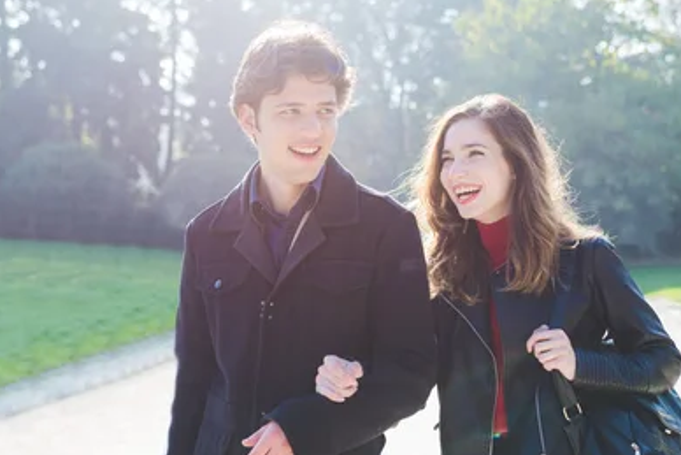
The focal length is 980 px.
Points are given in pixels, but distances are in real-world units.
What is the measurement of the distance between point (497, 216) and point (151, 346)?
10454mm

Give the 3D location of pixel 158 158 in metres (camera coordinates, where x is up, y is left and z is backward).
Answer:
(2.56, 6.78, -37.35)

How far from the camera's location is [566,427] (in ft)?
8.01

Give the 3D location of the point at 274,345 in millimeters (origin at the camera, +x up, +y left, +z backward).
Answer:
(-268, 149, -2240)

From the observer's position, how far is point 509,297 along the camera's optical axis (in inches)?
100

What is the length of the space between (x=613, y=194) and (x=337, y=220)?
97.1 feet

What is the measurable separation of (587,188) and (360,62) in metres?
14.3

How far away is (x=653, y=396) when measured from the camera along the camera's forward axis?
8.29 ft

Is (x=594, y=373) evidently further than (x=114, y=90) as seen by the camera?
No

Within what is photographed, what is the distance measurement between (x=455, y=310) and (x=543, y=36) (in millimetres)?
30827

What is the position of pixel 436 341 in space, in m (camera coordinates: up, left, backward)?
(-0.28, -0.23, -2.39)

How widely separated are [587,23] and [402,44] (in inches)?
443

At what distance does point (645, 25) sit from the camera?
34.1m

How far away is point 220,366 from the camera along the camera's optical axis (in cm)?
235

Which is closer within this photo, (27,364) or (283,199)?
(283,199)

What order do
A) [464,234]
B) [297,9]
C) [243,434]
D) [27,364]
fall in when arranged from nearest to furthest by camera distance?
1. [243,434]
2. [464,234]
3. [27,364]
4. [297,9]

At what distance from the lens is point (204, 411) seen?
2.42 meters

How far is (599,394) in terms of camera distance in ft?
8.24

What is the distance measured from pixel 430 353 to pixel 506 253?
53 centimetres

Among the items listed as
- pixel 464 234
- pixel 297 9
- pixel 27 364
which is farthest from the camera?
pixel 297 9

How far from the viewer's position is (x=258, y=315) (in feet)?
7.43

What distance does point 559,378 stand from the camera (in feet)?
8.04

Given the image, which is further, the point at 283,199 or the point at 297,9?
the point at 297,9
